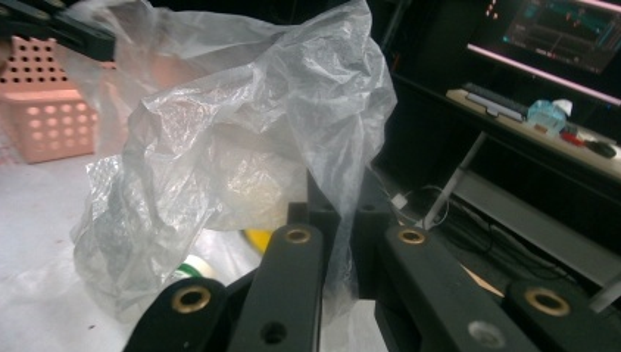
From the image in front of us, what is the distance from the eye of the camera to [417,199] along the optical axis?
6.011 feet

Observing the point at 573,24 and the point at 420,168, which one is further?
the point at 420,168

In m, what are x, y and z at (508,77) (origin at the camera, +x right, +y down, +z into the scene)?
(0.943, -0.470, 1.516)

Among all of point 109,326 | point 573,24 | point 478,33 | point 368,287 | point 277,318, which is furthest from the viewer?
point 478,33

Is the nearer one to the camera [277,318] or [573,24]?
[277,318]

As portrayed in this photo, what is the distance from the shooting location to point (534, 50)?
4.206 ft

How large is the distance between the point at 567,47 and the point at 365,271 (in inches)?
62.19

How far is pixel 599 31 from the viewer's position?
1.154 metres

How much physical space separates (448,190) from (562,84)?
633mm

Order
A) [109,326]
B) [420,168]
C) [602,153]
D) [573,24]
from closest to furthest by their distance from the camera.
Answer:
[109,326]
[602,153]
[573,24]
[420,168]

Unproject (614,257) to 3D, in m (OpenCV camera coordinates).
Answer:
(1.233, 0.328, 1.293)

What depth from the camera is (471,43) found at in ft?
4.652

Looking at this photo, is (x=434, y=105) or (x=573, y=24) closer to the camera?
(x=434, y=105)

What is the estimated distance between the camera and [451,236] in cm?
173.1

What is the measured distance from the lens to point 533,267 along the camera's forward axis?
171.8cm

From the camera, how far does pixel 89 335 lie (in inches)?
9.58

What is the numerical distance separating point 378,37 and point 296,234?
81.31 inches

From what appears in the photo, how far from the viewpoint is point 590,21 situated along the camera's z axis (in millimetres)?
1162

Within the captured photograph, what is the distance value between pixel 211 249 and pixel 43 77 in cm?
42.2

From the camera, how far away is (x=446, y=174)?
165.9 cm

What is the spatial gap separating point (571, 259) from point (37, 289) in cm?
179.0

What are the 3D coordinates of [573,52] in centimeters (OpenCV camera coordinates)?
(100.0, -47.1, 121.1)

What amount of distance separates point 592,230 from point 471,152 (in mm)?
563
